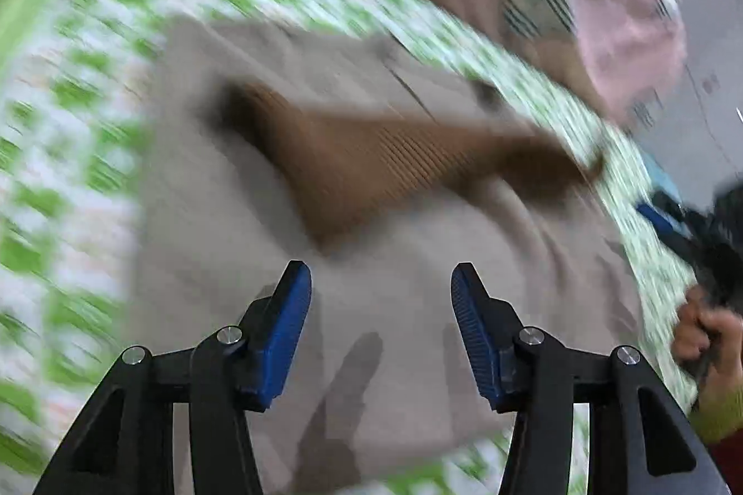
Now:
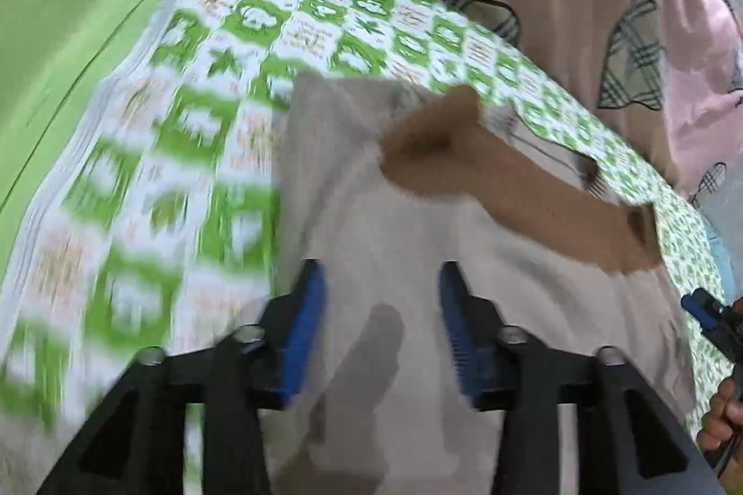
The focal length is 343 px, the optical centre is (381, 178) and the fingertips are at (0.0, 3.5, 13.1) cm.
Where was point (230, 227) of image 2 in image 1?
[112, 158]
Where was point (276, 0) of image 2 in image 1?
out of view
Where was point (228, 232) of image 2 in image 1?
[108, 163]
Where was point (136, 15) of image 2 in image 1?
[37, 0]
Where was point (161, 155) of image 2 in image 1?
[55, 107]
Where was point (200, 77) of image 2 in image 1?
[88, 42]
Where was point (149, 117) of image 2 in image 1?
[47, 79]
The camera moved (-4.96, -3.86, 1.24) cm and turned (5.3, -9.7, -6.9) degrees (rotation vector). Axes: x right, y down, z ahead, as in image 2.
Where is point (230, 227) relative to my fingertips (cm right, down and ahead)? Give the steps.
Same point in image 1: (112, 158)
Lens distortion: too large to triangulate
Estimated depth ≈ 15.9 cm
Right of the camera ≈ -7.6 cm
Down from the camera ≈ 2.5 cm
Offset = (right, down, depth) - fingertips = (-7.6, 2.5, 15.9) - (0.0, 3.5, 13.1) = (-7.6, -1.0, 2.8) cm
Would the fingertips close on that exact spot? no
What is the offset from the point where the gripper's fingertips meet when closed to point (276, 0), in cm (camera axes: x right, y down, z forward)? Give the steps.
Same point in image 1: out of view, so can't triangulate
Estimated depth ≈ 25.2 cm
Right of the camera ≈ -8.9 cm
Down from the camera ≈ -15.1 cm
Offset = (right, down, depth) - fingertips = (-8.9, -15.1, 25.2) - (0.0, 3.5, 13.1) = (-8.9, -18.6, 12.1) cm
Would the fingertips close on that exact spot? no
